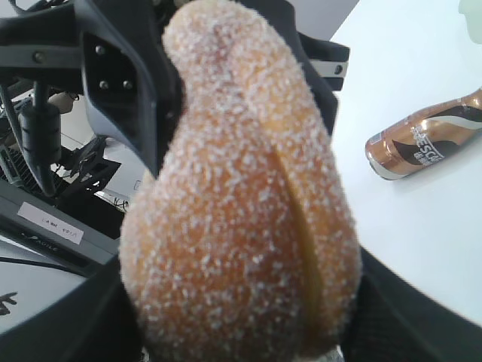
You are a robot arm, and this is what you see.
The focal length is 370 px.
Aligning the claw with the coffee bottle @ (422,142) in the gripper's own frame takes 199 mm right and 66 mm down.
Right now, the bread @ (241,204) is 54 mm from the gripper tips.
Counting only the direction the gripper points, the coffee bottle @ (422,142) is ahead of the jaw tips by 264 mm.
